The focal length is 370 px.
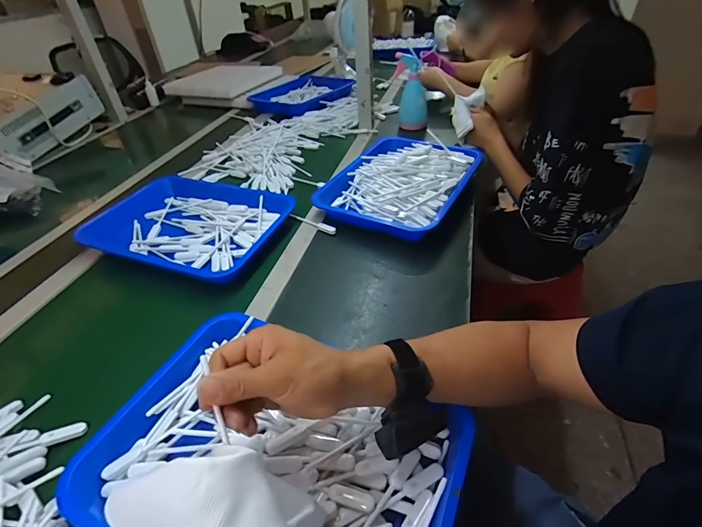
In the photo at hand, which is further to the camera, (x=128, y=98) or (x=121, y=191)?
(x=128, y=98)

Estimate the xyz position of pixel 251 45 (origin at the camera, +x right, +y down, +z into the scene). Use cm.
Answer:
(-55.7, -122.5, 209.4)

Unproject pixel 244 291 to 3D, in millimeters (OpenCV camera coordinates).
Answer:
(-224, 59, 779)

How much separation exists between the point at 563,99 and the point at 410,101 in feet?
1.682

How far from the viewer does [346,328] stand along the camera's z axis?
0.556m

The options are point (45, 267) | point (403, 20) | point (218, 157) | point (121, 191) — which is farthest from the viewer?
point (403, 20)

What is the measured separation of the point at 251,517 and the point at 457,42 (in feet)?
7.130

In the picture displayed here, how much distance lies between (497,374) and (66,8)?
1.498 metres

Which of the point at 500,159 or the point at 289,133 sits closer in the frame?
the point at 500,159

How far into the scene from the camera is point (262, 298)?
0.640 meters

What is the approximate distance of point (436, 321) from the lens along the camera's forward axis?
1.846 feet

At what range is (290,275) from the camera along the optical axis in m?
0.648

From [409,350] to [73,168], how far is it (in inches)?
50.79

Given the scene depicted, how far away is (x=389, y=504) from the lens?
0.359m

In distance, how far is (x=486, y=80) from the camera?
4.136 ft

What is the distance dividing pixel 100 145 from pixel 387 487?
138.7 cm

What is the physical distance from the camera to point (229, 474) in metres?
0.261

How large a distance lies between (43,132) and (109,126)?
0.266m

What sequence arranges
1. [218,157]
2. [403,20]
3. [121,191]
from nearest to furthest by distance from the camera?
[121,191] < [218,157] < [403,20]

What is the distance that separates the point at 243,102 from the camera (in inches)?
51.92

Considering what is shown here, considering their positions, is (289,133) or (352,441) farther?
(289,133)

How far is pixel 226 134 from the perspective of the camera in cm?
117.8

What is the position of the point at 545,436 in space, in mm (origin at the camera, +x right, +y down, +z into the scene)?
(579, 514, 1107)
